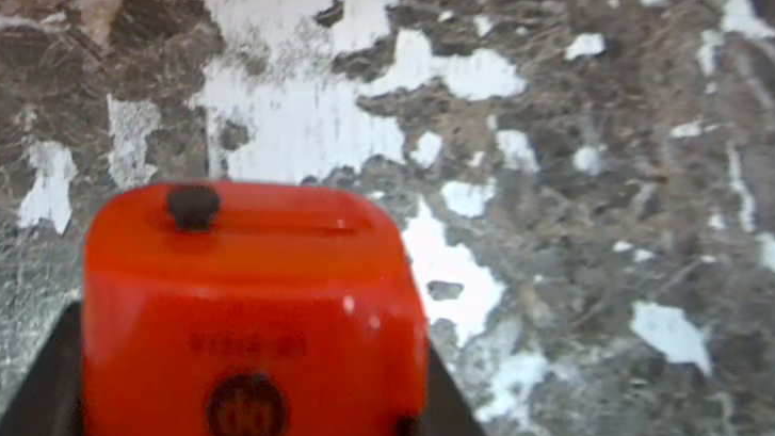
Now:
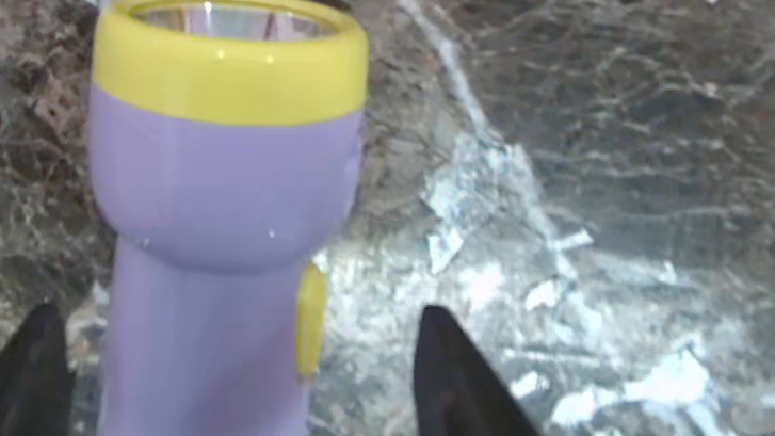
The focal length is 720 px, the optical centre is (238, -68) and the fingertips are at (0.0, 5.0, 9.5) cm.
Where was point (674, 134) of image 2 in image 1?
[56, 331]
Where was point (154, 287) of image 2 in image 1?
out of view
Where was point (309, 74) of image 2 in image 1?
out of view
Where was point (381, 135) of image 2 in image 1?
out of view
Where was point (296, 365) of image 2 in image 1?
out of view
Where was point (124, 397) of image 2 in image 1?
out of view
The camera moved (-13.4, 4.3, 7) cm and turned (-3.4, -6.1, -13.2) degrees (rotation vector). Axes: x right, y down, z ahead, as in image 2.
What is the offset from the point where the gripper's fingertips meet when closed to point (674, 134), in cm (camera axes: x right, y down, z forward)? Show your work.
In image 1: (56, 331)
Lens distortion: small
Corrected for the turn = (56, 331) rotated by (3.4, 6.1, 13.2) degrees = (63, 228)
Shift in x = 63 - 674 = -611 px
Pixels from centre = 63 - 238 = -175 px
Depth = (focal length · move right - pixels from centre · move ahead) / shift = (720 · (-13.4) - (-175) · 7) / (-611) = (-9648 - (-1225)) / (-611) = -8423 / (-611) = 13.8 cm
Right of the camera ≈ 8.4 cm
Down from the camera ≈ 3.6 cm
Offset = (right, down, depth) - fingertips = (8.4, 3.6, 13.8) - (0.0, 5.0, 9.5) = (8.4, -1.4, 4.3) cm
Would closing now pinch that exact spot? no
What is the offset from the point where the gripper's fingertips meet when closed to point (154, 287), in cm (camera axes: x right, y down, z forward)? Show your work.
In image 1: out of view, so can't triangulate
Estimated depth ≈ 10.7 cm
Right of the camera ≈ -1.3 cm
Down from the camera ≈ 4.9 cm
Offset = (right, down, depth) - fingertips = (-1.3, 4.9, 10.7) - (0.0, 5.0, 9.5) = (-1.3, -0.1, 1.2) cm
Would closing now pinch that exact spot? maybe
